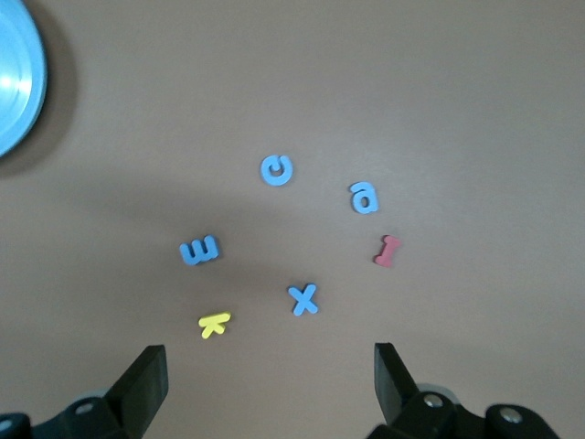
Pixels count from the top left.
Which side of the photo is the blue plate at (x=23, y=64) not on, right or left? right
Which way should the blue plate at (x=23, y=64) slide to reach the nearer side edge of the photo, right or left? left
